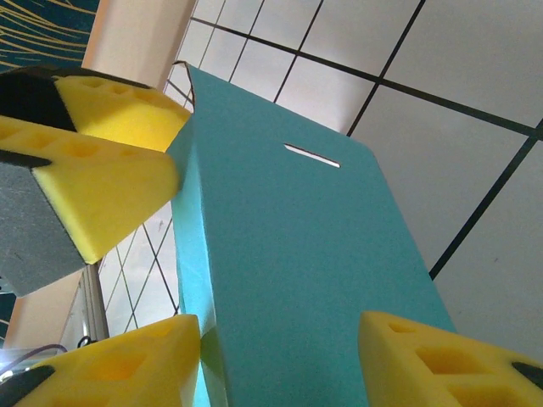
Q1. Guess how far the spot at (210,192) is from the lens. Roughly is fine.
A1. 11 cm.

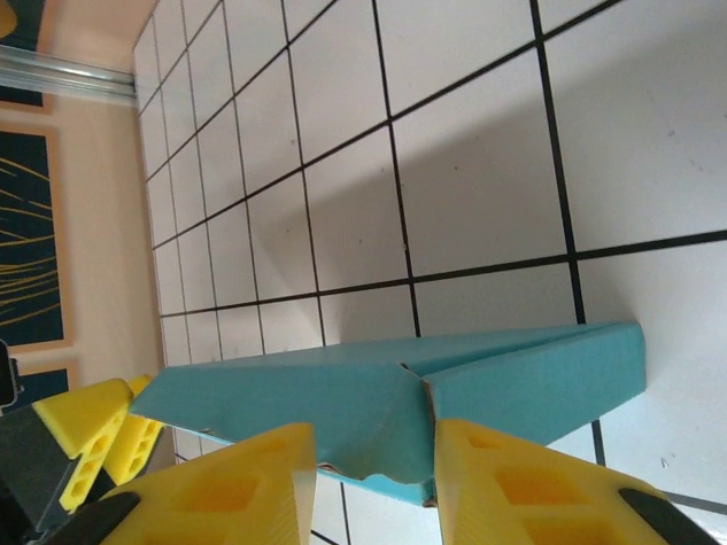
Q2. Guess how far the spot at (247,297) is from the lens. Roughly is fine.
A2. 44 cm.

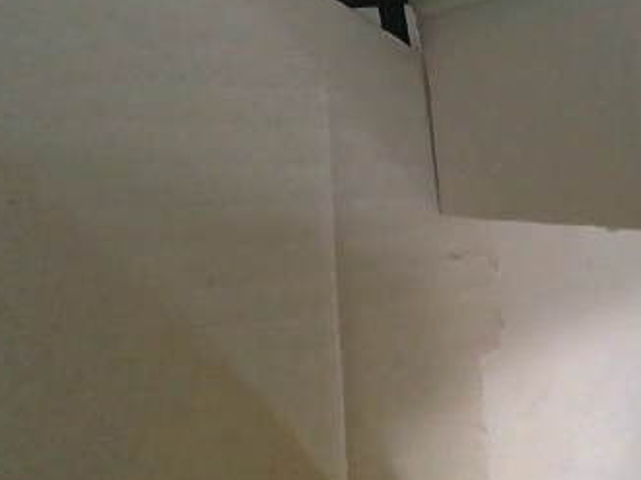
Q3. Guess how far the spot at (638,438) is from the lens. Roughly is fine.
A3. 12 cm.

